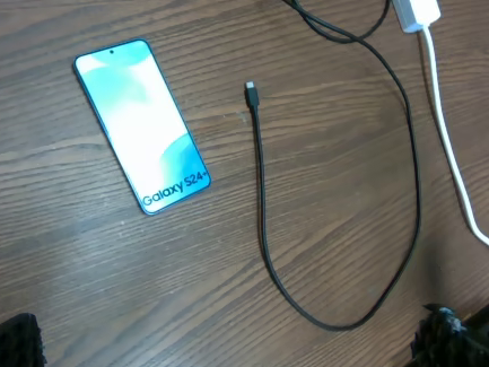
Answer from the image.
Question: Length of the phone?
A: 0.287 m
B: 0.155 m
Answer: B

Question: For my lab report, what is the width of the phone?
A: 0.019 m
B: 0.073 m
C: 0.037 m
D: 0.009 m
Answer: B

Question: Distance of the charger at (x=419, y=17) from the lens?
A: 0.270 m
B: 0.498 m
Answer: B

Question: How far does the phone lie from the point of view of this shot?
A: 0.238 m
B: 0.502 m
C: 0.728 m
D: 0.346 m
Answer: D

